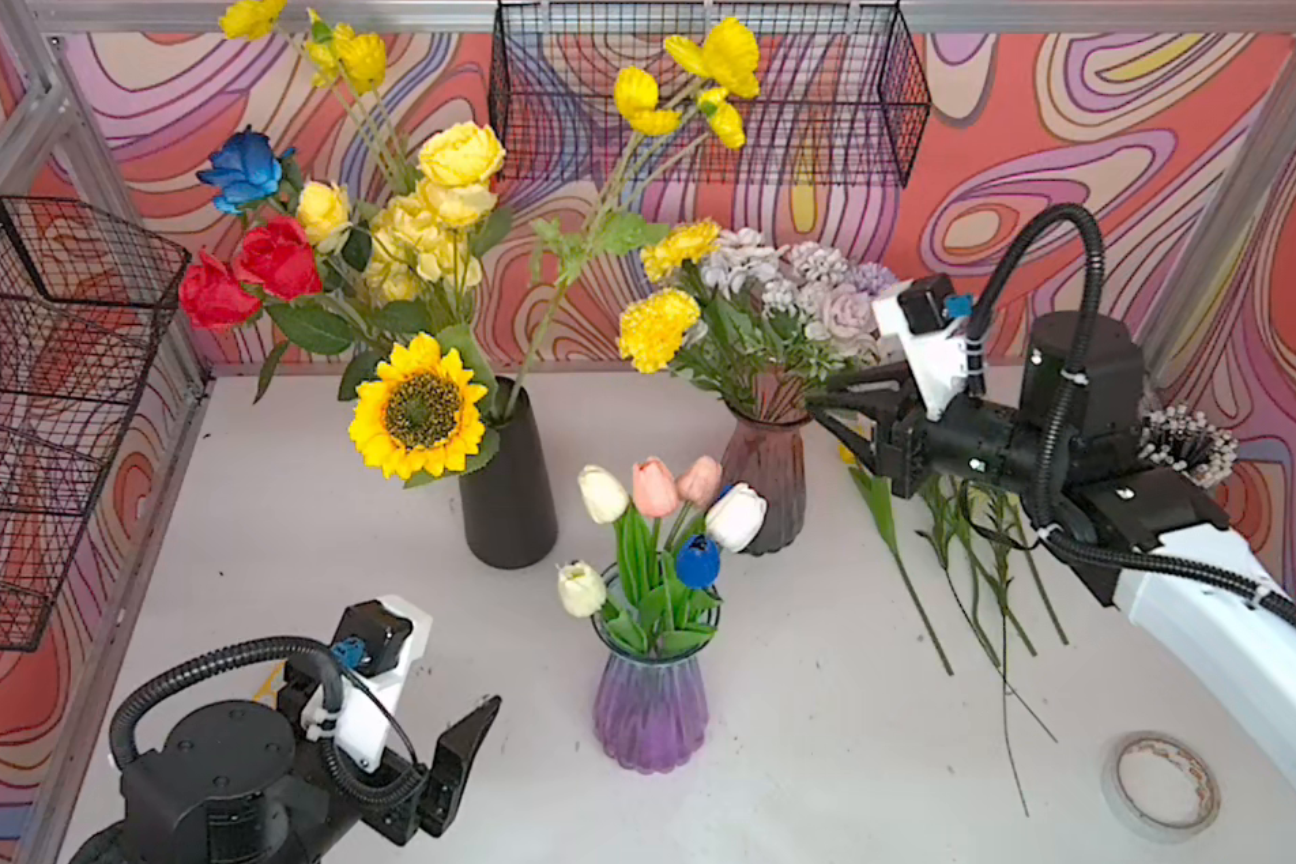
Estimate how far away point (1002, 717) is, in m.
0.940
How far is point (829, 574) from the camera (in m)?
1.041
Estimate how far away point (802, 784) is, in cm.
89.9
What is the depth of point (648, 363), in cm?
79.6
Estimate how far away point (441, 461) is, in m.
0.661
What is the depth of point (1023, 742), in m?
0.925
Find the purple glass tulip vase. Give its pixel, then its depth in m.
(648, 720), 0.965 m
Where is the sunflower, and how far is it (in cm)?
(415, 419), 66.7 cm
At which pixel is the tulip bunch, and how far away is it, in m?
(670, 531), 0.774 m
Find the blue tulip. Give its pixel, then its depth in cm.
(701, 558), 67.2 cm
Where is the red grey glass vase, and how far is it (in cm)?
(763, 453), 97.0 cm
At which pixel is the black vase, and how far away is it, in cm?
(503, 525), 103.2 cm
